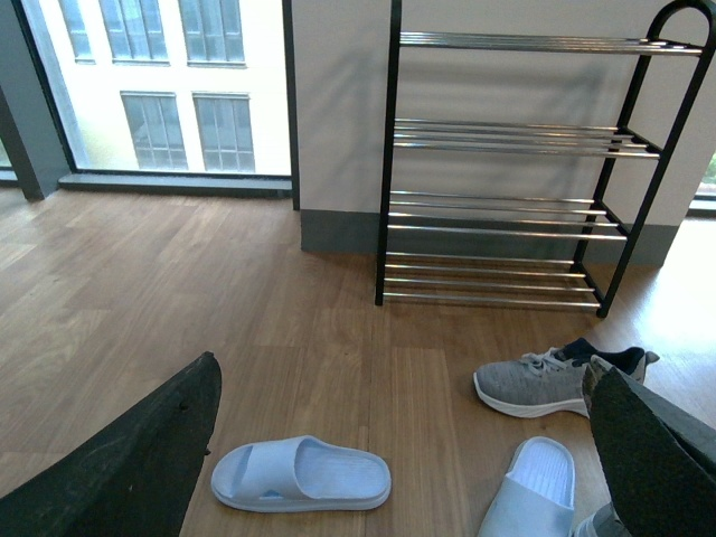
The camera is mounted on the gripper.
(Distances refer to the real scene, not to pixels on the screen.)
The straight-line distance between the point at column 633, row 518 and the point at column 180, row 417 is 8.6 cm.
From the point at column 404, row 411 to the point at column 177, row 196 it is 112.2 cm.
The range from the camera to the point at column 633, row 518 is 8.2 cm.
